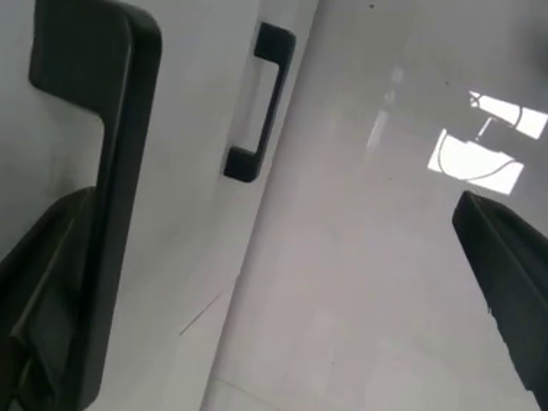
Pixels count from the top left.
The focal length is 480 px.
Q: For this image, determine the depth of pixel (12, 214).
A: Pixel (12, 214) sits about 13.8 centimetres away.
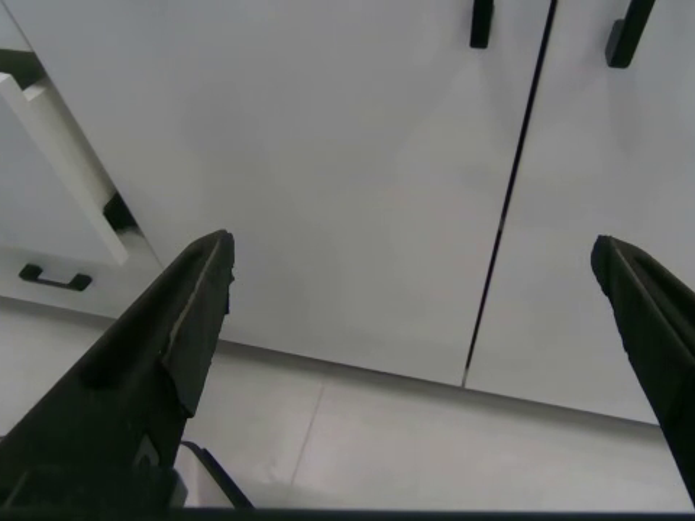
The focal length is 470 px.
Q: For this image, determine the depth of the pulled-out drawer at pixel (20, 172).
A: The pulled-out drawer at pixel (20, 172) sits about 51.2 centimetres away.
